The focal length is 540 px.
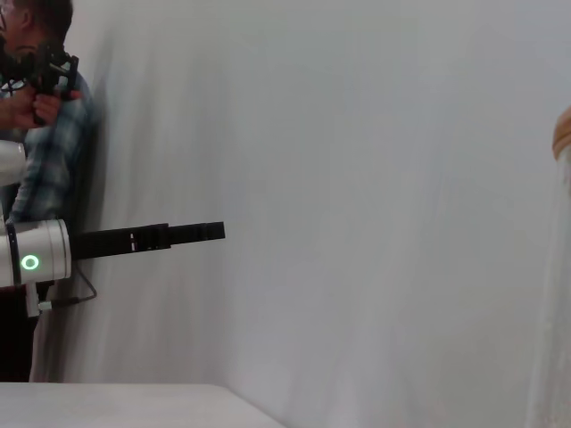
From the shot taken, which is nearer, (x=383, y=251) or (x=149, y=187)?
(x=383, y=251)

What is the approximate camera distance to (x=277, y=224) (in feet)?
1.938

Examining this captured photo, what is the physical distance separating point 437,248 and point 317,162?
17.3cm

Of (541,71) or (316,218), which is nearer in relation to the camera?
(541,71)

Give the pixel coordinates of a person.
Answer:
(36, 117)

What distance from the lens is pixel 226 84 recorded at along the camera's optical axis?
2.306ft

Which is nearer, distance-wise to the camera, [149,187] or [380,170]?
[380,170]

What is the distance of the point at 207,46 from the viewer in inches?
29.54

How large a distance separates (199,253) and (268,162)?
0.175 meters

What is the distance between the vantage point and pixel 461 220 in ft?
1.348

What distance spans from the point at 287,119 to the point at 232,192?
0.410 ft

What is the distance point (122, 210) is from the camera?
0.915m

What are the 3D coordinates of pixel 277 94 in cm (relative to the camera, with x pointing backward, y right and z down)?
(-61.5, -1.5, -13.8)

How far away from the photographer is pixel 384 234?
1.542 ft

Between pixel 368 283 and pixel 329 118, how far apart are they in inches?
6.80

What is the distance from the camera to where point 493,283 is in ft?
1.262

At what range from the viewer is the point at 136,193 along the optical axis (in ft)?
2.892

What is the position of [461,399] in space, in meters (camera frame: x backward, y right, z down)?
(-0.394, 0.123, 0.133)
